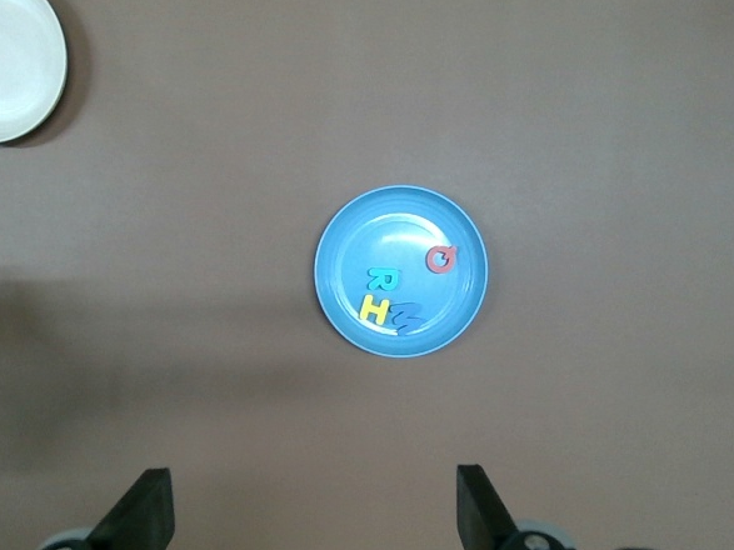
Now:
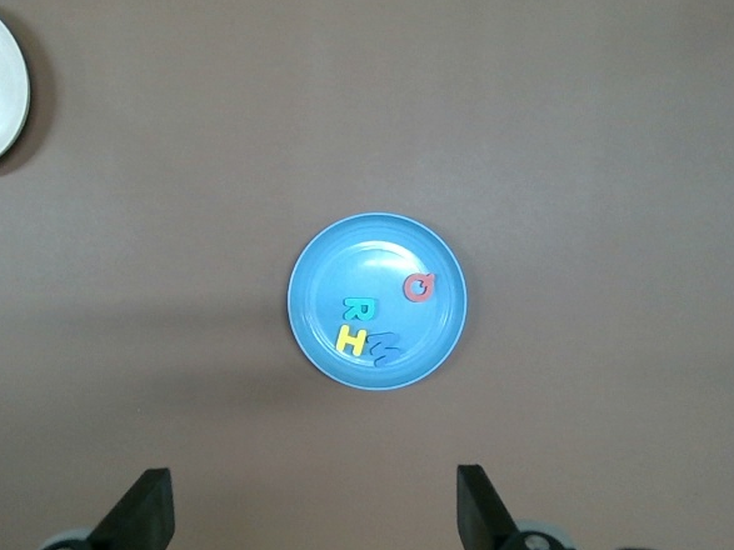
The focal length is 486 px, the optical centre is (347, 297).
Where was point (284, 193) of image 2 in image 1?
[312, 165]
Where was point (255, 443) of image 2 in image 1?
[279, 407]
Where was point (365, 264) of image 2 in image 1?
[390, 235]
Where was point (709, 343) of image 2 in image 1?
[722, 318]
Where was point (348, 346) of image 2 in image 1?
[371, 315]
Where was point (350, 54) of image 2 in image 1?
[379, 30]
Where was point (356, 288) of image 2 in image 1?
[381, 258]
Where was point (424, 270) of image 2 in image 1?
[446, 242]
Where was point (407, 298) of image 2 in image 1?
[429, 269]
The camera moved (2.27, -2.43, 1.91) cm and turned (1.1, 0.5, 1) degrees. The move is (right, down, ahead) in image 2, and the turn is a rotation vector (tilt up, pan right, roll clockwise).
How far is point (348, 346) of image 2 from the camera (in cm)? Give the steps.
In image 1: (371, 315)
Lens distortion: small
Without the rotation = (371, 315) rotated by (-1.1, -0.5, -1) degrees = (367, 324)
Disparity in y = 324 − 346 = -22 px
Pixels from centre = 324 − 297 = 27 px
Depth = (focal length × move down − pixels from centre × move ahead) ÷ disparity = (486 × (-2.43) − 27 × 1.91) ÷ (-22) = (-1180.98 − 51.57) ÷ (-22) = -1232.55 ÷ (-22) = 56.0 cm
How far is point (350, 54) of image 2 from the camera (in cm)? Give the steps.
In image 1: (379, 30)
Lens distortion: small
Without the rotation = (379, 30) rotated by (-1.1, -0.5, -1) degrees = (370, 42)
Disparity in x = 370 − 350 = 20 px
Pixels from centre = 370 − 347 = 23 px
Depth = (focal length × move right − pixels from centre × move ahead) ÷ disparity = (486 × 2.27 − 23 × 1.91) ÷ 20 = (1103.22 − 43.93) ÷ 20 = 1059.29 ÷ 20 = 53.0 cm
